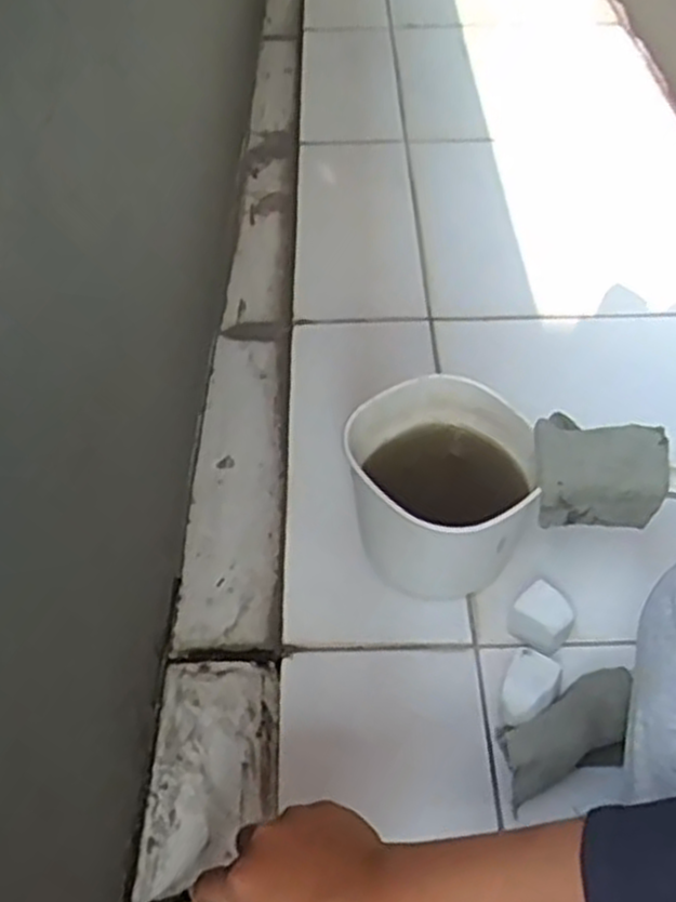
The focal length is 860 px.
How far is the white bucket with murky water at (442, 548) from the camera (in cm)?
68.3
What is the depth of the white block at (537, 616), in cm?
65.4
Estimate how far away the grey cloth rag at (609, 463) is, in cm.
64.1
